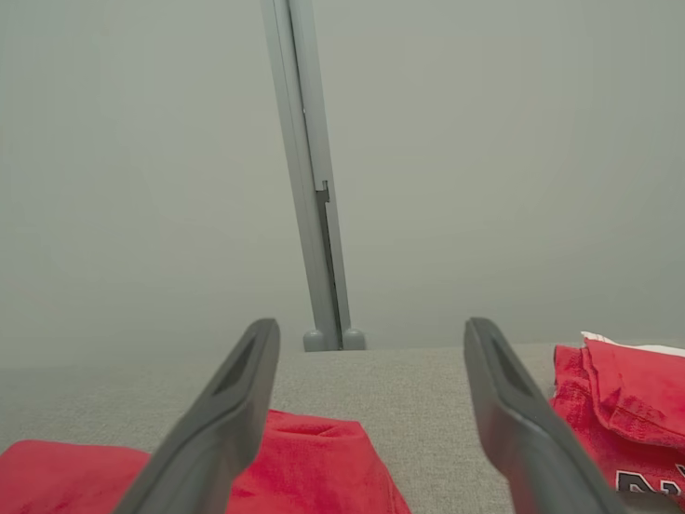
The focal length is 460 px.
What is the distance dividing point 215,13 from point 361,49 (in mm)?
220

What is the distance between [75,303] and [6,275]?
143 millimetres

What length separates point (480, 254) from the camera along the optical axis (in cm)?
73.7

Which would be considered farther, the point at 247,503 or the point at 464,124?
the point at 464,124

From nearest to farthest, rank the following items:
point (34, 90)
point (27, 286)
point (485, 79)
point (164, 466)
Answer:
point (164, 466) < point (485, 79) < point (34, 90) < point (27, 286)

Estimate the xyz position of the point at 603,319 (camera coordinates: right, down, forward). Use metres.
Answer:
(0.429, 0.103, 0.734)

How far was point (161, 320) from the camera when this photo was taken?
2.843 feet

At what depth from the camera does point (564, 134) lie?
66.6 centimetres

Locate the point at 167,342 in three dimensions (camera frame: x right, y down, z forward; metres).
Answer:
(-0.337, 0.163, 0.879)

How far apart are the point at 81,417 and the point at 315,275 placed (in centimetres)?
44.8

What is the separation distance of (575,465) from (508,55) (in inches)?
27.16

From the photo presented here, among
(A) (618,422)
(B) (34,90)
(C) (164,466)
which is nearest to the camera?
(C) (164,466)

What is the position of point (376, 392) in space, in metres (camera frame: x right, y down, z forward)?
(0.028, 0.118, 0.392)

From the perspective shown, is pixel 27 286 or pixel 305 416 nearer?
pixel 305 416

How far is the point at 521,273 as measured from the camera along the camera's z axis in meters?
0.73

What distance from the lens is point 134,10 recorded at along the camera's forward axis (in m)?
0.71

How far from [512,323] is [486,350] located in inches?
28.41

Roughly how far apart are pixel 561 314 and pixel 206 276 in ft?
2.02

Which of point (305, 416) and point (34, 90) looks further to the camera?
point (34, 90)

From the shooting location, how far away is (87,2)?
2.355 ft

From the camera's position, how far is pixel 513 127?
0.67 meters

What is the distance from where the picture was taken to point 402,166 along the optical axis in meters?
0.72

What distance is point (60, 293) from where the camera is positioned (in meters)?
0.88
